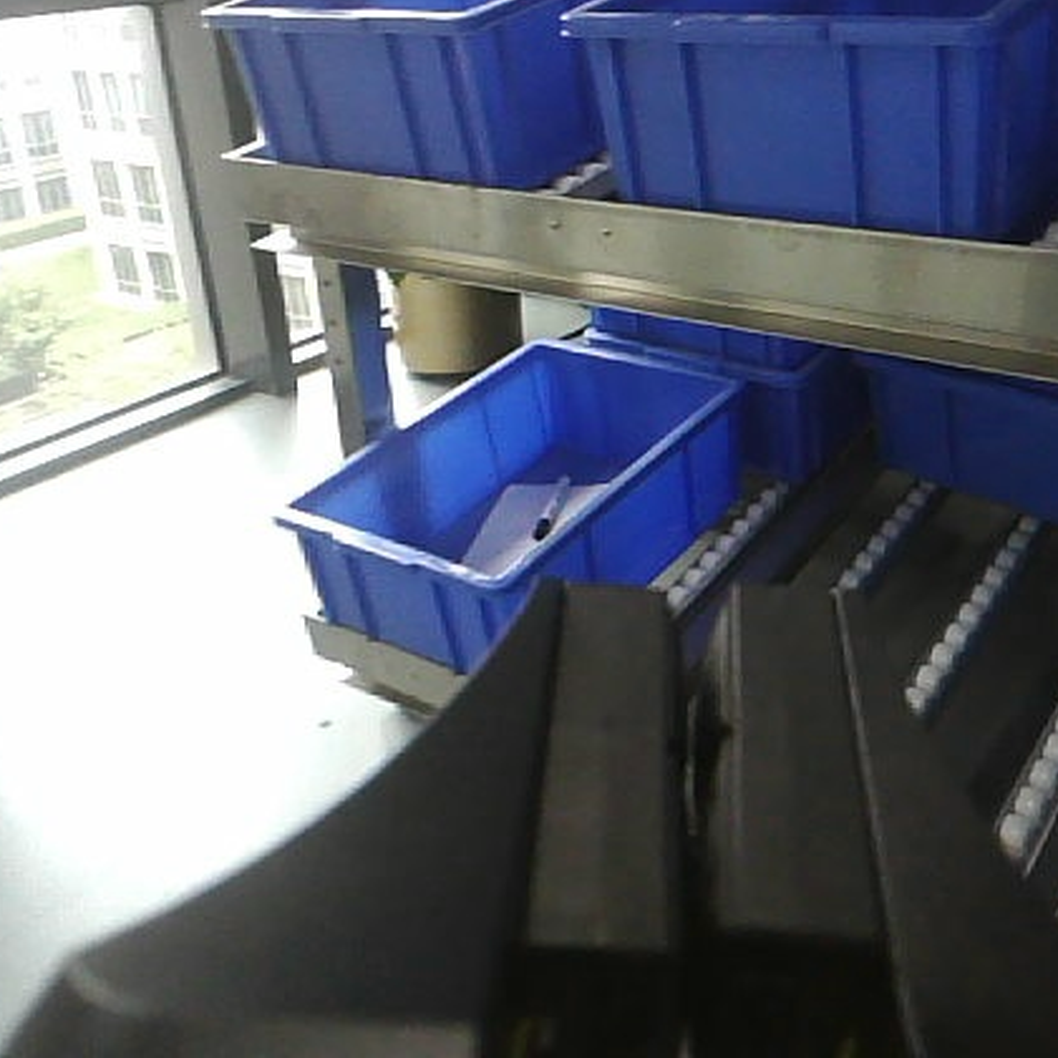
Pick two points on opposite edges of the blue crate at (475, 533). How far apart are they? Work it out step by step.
Actual span ~ 58.4 cm
Endpoints: (336, 622), (721, 378)
Span in the image = sqrt((721 - 336)**2 + (622 - 378)**2) = 456 px
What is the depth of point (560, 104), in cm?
111.3
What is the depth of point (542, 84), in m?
1.084
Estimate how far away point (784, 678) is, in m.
0.100
